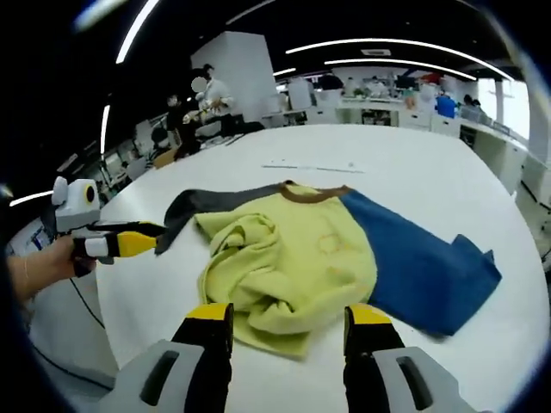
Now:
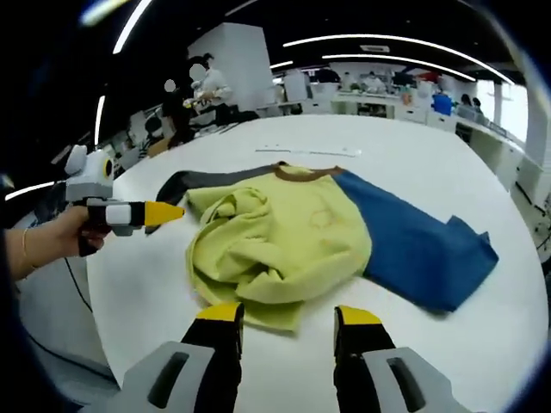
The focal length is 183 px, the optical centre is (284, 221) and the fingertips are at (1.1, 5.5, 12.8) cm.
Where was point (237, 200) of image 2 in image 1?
[245, 231]
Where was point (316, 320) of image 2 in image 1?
[323, 345]
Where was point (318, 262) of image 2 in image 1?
[326, 295]
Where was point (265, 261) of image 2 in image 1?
[275, 293]
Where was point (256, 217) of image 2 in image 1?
[264, 247]
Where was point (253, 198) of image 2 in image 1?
[261, 226]
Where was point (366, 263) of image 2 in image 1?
[371, 290]
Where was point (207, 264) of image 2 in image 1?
[220, 294]
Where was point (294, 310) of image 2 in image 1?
[303, 338]
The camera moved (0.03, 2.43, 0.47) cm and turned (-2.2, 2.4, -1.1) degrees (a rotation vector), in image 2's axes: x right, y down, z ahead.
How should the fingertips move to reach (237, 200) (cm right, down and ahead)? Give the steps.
Same point in image 1: (245, 231)
Lens distortion: small
Corrected for the turn = (245, 231) rotated by (2.2, -2.4, 1.1) degrees = (237, 223)
Parallax in y = 223 - 200 = 23 px
Pixels from centre = 223 - 221 = 2 px
Depth = (focal length * move down - pixels from centre * move ahead) / parallax = (183 * 2.43 - 2 * 0.47) / 23 = (444.69 - 0.94) / 23 = 443.75 / 23 = 19.3 cm
Right of the camera = (x - centre x) * depth / focal length = (237 - 284) * 19.3 / 183 = -5.0 cm
Down from the camera = (y - centre y) * depth / focal length = (200 - 221) * 19.3 / 183 = -2.2 cm
Offset = (right, down, depth) - fingertips = (-5.0, -2.2, 19.3) - (1.1, 5.5, 12.8) = (-6.1, -7.7, 6.5) cm
Between the fingers? no
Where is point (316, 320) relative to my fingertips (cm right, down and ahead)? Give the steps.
Same point in image 1: (323, 345)
Lens distortion: too large to triangulate
Estimated depth ~ 13.5 cm
Right of the camera ~ 2.6 cm
Down from the camera ~ 8.3 cm
Offset = (right, down, depth) - fingertips = (2.6, 8.3, 13.5) - (1.1, 5.5, 12.8) = (1.5, 2.8, 0.7) cm
Between the fingers? no
